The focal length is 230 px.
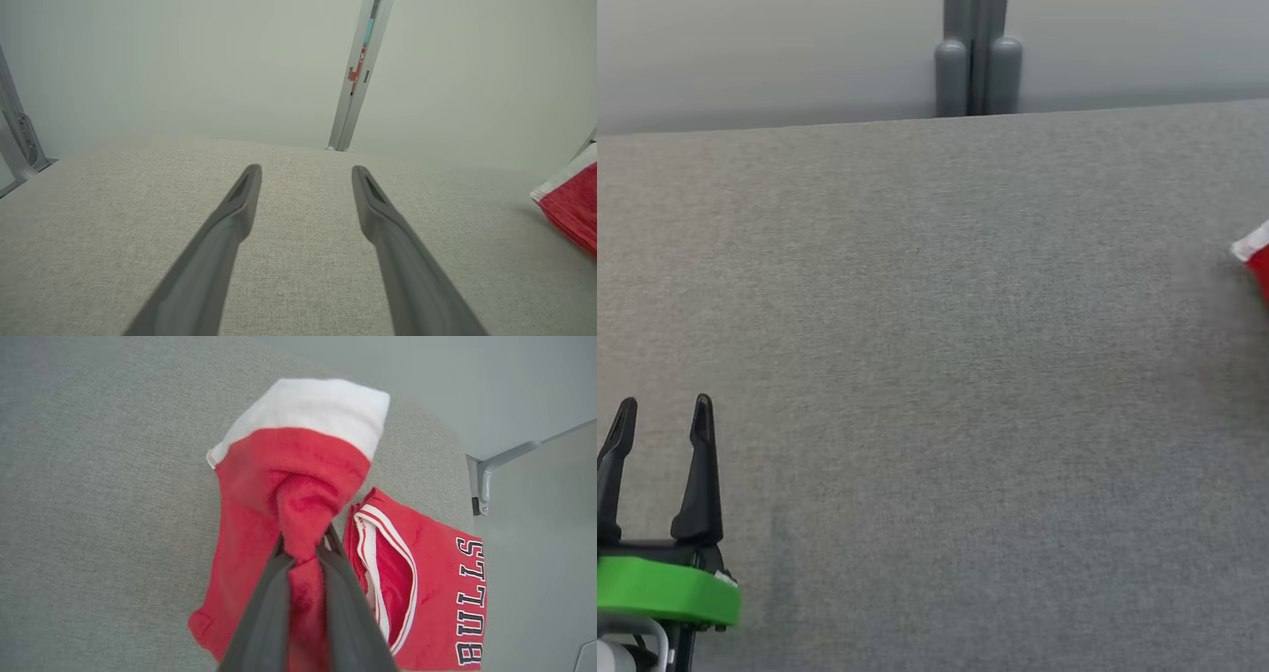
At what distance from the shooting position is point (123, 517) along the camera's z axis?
19.4 cm

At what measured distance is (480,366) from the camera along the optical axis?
516 millimetres

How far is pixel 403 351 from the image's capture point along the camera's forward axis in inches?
20.53

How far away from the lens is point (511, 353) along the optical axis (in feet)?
1.55

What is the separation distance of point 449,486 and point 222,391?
13.38 inches

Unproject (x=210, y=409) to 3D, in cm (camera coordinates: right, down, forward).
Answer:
(-9.4, -10.1, 24.5)

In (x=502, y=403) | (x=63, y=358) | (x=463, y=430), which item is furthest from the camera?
(x=463, y=430)

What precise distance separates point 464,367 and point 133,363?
663mm

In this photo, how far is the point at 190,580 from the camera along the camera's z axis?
200 millimetres

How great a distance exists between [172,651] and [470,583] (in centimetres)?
32.9

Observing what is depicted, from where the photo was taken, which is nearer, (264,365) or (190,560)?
(190,560)

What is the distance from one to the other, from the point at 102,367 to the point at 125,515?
0.16 metres

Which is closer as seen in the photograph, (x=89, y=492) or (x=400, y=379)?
(x=89, y=492)

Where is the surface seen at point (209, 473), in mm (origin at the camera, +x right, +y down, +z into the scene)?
(-87, -29, 226)

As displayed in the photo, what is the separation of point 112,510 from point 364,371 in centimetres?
61.9

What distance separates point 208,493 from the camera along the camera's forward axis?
22.0 centimetres

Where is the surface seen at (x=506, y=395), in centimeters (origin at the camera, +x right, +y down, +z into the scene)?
(54.0, -27.8, 56.8)

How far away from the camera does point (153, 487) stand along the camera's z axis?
20.7 centimetres

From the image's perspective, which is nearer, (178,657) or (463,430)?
(178,657)

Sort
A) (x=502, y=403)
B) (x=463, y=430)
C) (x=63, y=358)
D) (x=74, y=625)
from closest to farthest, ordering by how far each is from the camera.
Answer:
(x=74, y=625), (x=63, y=358), (x=502, y=403), (x=463, y=430)

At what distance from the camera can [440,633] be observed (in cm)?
24.7

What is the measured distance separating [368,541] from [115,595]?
23.3 cm

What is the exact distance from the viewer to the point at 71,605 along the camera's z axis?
17.1cm
